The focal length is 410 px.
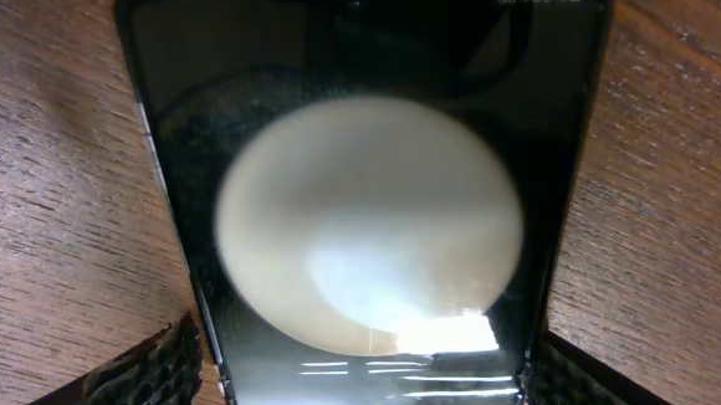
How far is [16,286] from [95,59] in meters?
0.06

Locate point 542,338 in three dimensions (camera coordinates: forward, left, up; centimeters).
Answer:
(9.2, -4.2, -3.2)

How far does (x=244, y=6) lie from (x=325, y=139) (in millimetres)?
25

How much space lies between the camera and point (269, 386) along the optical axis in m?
0.10

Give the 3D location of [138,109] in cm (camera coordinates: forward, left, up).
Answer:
(7.5, 4.1, 1.7)

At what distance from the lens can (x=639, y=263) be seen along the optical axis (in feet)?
0.28

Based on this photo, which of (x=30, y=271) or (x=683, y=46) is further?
(x=30, y=271)

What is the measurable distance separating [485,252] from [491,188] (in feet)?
0.04

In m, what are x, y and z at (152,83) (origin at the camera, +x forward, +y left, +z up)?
(0.071, 0.036, 0.021)

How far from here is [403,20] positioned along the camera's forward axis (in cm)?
6.5

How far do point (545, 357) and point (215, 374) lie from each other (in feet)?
0.26

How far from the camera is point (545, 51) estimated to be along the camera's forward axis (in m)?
0.07

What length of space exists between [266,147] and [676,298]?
0.10 m

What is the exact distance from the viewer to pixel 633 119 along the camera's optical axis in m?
0.07

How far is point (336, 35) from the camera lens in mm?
66

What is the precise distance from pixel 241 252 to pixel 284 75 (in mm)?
36

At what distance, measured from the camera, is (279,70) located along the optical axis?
6.9 centimetres

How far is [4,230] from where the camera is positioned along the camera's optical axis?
0.289 ft

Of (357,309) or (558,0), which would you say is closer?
(558,0)

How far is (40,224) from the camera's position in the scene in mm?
87

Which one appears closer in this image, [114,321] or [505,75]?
[505,75]
